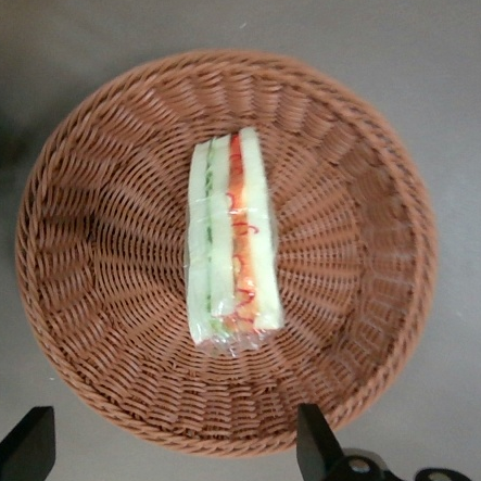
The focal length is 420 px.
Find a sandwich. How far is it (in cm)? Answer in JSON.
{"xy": [233, 240], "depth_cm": 24.0}
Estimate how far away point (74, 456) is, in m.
0.377
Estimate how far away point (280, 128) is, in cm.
30.7
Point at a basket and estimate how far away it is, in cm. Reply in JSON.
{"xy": [103, 251], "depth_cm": 33.1}
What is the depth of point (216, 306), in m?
0.224
